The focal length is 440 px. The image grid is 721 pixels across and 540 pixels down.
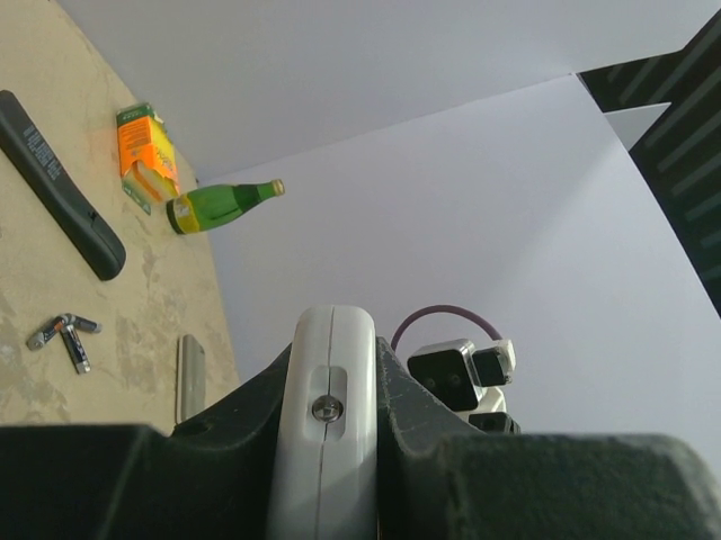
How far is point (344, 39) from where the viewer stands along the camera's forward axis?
2.409ft

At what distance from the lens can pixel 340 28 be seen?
0.709 meters

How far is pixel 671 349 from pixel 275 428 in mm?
956

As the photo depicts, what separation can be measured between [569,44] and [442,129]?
31.5 centimetres

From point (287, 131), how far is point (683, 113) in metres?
2.360

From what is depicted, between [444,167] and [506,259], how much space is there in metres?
0.247

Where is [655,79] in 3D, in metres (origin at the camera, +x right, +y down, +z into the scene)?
(1.652, -1.118, 2.494)

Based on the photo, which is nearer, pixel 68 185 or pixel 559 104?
pixel 68 185

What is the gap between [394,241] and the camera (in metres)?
0.919

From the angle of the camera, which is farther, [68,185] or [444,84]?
[444,84]

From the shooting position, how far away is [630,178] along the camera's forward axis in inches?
37.07

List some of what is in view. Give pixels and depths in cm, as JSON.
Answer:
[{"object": "batteries", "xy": [76, 351], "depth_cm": 36.4}, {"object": "flat grey strip", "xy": [189, 378], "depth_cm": 55.8}, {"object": "long black remote", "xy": [61, 185], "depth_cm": 39.7}, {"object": "slim white plastic remote control", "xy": [328, 433], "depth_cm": 7.3}]

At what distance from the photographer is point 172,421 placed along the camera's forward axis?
510mm

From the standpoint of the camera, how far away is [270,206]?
957 millimetres

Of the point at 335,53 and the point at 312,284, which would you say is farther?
the point at 312,284

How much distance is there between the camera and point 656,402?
2.601 ft

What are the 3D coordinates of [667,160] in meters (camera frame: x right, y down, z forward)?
(1.641, -0.621, 2.377)

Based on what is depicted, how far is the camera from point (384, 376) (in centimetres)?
10.5
